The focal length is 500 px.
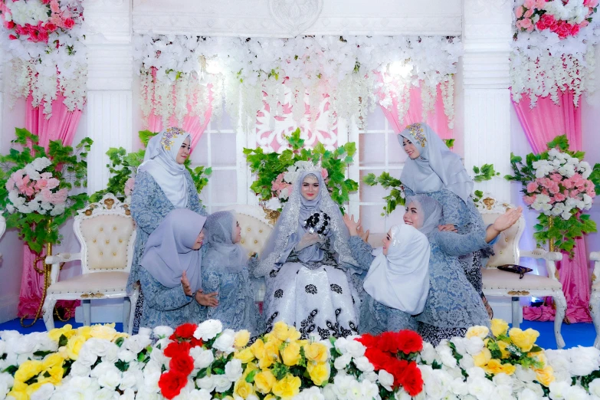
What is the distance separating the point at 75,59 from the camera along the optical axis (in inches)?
215

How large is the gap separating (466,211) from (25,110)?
506 centimetres

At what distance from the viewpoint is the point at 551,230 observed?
5.26 metres

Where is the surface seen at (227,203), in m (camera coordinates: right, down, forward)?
(-0.87, 0.04, 5.94)

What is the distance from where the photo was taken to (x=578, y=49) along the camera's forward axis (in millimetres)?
5531

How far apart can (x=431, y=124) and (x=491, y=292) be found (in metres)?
2.22

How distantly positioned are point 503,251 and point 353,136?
2.11 m

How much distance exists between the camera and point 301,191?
4.30 metres

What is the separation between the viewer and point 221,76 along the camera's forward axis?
574 centimetres

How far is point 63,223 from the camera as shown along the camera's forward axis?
19.7 ft

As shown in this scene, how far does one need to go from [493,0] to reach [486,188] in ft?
6.54

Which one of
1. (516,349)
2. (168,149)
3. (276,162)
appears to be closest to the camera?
(516,349)

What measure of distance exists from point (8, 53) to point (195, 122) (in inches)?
83.8

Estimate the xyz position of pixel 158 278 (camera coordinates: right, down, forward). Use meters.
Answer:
(-0.98, 0.54, 3.45)

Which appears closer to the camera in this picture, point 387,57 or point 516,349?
point 516,349

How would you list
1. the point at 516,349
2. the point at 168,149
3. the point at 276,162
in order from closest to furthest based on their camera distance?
the point at 516,349
the point at 168,149
the point at 276,162

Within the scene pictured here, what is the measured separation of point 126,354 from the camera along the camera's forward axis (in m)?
1.65

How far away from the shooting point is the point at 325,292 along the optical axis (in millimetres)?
3768

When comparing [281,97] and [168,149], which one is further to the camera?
[281,97]

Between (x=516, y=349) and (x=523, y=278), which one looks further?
(x=523, y=278)

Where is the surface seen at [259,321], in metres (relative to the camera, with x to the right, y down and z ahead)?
(-0.32, 0.96, 3.95)

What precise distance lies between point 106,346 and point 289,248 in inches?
103

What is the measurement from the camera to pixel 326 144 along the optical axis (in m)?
5.95
